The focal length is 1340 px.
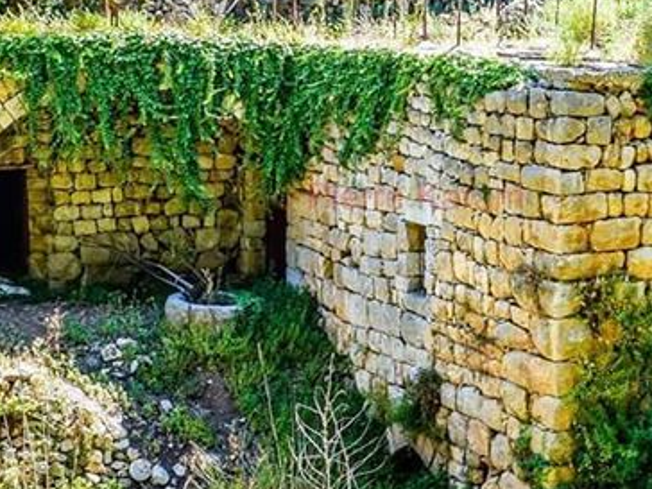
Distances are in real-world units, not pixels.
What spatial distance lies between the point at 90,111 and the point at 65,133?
0.27 meters

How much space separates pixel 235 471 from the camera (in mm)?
9206

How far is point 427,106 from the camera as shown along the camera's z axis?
346 inches

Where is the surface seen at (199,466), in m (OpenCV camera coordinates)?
(-0.83, 1.47, 9.04)

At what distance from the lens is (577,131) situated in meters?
7.50

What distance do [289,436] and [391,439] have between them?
0.71 m

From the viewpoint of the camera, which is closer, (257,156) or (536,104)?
(536,104)

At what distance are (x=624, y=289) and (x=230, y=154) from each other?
5.10 meters

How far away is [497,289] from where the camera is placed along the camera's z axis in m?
8.07

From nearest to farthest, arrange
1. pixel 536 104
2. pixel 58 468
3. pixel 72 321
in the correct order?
1. pixel 536 104
2. pixel 58 468
3. pixel 72 321

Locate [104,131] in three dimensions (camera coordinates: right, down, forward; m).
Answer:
(-1.78, -0.91, 10.92)

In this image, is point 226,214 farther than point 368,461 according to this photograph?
Yes

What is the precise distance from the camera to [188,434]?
943 cm

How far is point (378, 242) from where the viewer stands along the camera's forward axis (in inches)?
376

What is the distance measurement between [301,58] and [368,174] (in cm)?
115

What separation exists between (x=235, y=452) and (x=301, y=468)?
1.07m

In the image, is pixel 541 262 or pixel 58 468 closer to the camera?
pixel 541 262

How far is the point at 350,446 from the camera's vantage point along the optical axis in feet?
30.6

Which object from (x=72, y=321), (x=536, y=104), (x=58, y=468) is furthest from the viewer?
(x=72, y=321)

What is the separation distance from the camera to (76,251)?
464 inches

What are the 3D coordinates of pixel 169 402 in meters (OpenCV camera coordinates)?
(-1.12, 1.13, 9.77)

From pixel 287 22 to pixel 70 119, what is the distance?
2.14m

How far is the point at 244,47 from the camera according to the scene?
10.5m
